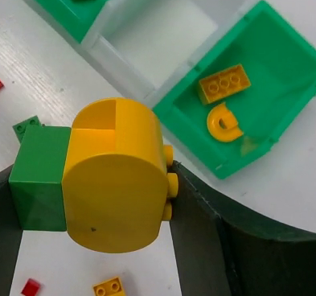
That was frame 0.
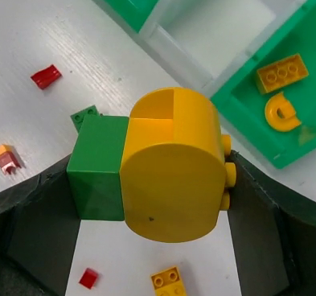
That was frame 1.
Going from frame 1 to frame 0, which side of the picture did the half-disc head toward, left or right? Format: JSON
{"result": "left"}
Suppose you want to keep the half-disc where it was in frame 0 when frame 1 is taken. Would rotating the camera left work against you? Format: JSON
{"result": "yes"}
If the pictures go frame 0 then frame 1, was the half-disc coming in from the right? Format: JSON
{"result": "no"}
